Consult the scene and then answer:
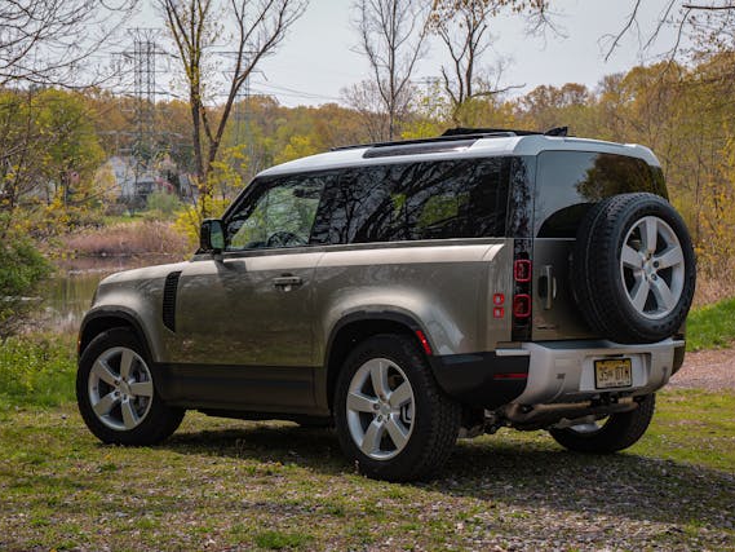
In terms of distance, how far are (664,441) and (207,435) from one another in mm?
3680

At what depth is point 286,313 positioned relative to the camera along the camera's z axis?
275 inches

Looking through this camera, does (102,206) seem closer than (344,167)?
No

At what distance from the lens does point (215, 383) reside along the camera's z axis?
7.48 metres

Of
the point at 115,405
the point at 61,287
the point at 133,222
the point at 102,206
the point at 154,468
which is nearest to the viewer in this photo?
the point at 154,468

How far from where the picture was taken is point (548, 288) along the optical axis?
602 cm

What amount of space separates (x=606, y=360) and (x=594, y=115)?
63.1 m

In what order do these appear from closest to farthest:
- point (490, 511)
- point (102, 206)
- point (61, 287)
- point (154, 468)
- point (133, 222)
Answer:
1. point (490, 511)
2. point (154, 468)
3. point (102, 206)
4. point (61, 287)
5. point (133, 222)

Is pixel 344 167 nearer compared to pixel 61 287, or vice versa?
pixel 344 167

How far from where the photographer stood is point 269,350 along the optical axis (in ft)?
23.3

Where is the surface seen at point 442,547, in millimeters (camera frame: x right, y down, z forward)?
(335, 1212, 4738)

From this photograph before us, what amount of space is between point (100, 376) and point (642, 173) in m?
4.28

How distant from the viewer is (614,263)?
5.90 metres

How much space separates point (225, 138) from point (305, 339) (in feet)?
225

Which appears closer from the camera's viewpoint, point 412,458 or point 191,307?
point 412,458

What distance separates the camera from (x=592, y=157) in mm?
6458

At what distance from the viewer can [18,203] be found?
19.8m

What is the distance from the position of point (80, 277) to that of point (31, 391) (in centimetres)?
2814

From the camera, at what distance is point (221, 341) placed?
24.3 feet

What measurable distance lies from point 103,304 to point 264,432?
174 centimetres

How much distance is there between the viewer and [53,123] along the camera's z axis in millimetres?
18979

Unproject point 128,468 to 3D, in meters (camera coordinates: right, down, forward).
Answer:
(-1.52, 1.22, 6.74)

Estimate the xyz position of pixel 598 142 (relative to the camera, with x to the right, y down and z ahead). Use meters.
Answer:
(1.43, -0.83, 6.58)
